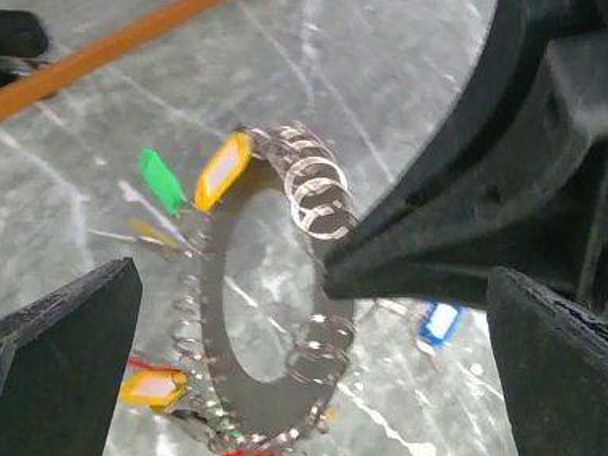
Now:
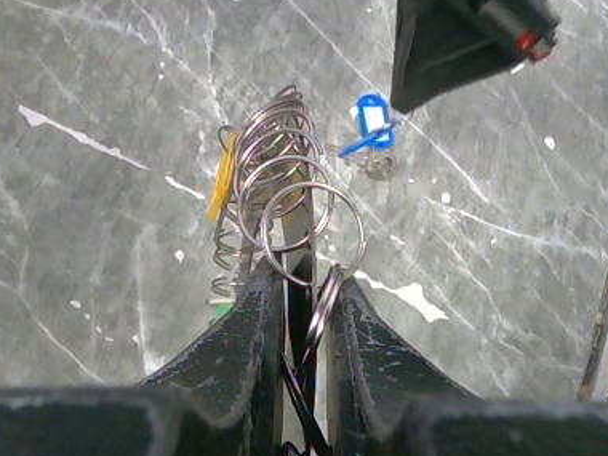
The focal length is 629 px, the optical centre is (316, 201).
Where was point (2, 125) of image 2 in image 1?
[101, 193]
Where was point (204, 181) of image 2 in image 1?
[259, 291]
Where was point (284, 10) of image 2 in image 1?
[369, 161]
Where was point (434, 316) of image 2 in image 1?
out of view
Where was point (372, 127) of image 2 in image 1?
hidden
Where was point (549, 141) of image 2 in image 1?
hidden
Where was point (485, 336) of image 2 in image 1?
out of view
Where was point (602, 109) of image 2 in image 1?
out of view
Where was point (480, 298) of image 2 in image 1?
out of view
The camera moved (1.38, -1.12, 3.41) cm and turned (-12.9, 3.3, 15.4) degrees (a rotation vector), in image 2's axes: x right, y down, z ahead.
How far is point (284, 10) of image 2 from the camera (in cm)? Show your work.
Same point in image 1: (369, 161)
Lens distortion: small
Corrected for the turn = (369, 161) rotated by (12.9, -3.3, -15.4) degrees = (302, 8)
Parallax in x = 302 − 284 = 18 px
Pixels from centre = 302 − 316 = -14 px
Depth = (focal length × move right − pixels from centre × move ahead) ÷ parallax = (629 × 1.38 − (-14) × 3.41) ÷ 18 = (868.02 − (-47.74)) ÷ 18 = 915.76 ÷ 18 = 50.9 cm
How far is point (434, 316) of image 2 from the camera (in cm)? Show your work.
Same point in image 1: out of view, so can't triangulate
Depth ≈ 42.8 cm
